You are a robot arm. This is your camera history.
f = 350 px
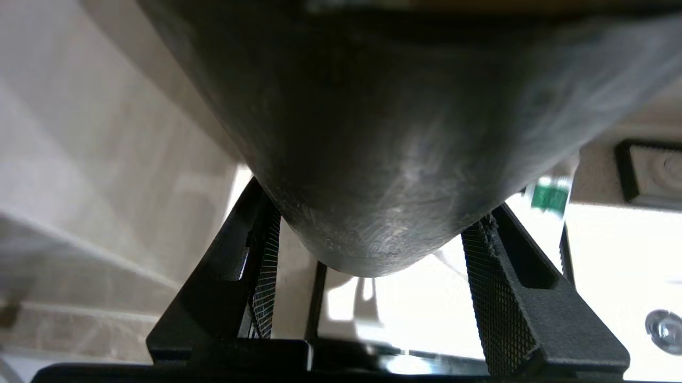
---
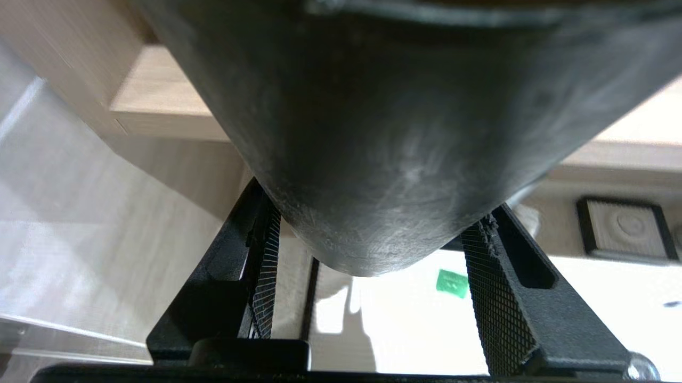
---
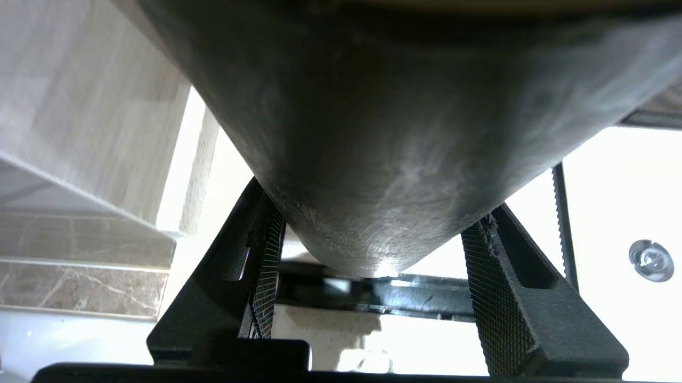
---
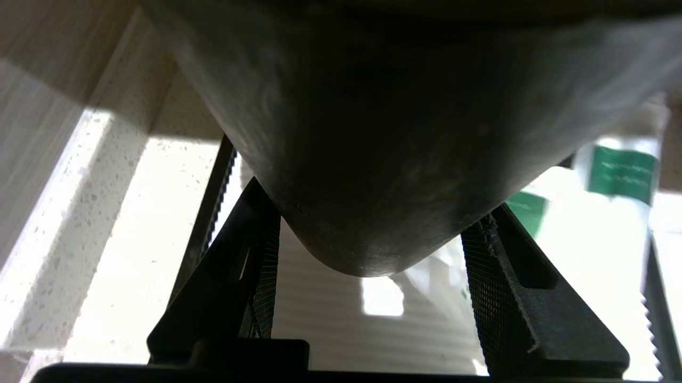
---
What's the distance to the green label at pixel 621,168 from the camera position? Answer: 6.5 inches.
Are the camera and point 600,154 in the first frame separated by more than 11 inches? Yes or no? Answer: Yes.
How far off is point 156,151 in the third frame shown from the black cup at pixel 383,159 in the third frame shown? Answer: 10.4 inches.
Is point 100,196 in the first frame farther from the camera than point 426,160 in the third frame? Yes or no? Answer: Yes.
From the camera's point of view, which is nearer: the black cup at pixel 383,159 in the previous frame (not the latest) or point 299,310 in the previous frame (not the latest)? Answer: The black cup at pixel 383,159 in the previous frame (not the latest).
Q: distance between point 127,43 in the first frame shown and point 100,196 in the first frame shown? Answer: 3.3 inches.
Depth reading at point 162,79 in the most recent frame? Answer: 10.6 inches.
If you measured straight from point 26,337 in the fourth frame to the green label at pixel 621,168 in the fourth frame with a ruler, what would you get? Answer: 12.2 inches.
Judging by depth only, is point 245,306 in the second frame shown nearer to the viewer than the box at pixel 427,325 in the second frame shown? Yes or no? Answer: Yes.
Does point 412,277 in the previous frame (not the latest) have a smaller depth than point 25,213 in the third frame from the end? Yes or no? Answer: No.
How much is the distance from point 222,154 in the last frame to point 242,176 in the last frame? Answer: 0.7 inches.
